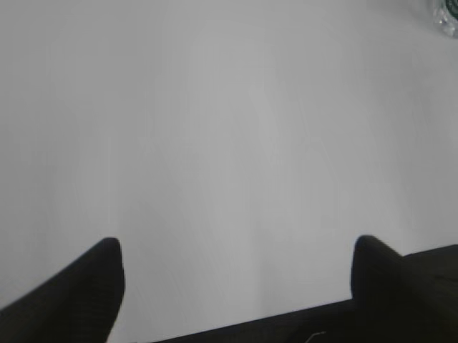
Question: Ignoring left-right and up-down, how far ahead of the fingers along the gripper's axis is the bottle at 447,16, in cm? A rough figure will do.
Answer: The bottle at 447,16 is 30cm ahead.

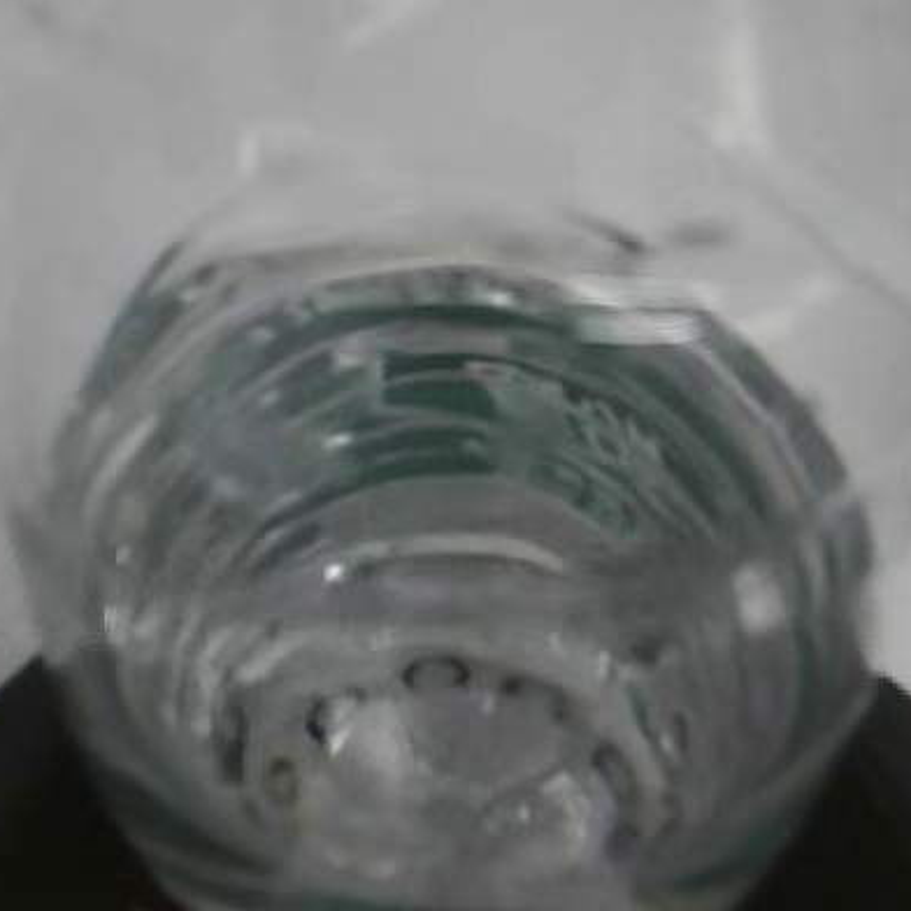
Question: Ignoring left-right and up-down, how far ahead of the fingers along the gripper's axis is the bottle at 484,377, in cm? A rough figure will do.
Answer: The bottle at 484,377 is 9cm ahead.

